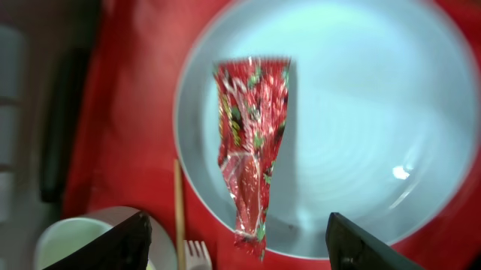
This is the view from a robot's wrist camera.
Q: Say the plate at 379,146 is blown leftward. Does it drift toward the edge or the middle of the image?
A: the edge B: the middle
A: B
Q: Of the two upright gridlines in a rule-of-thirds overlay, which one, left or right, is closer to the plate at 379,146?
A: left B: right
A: B
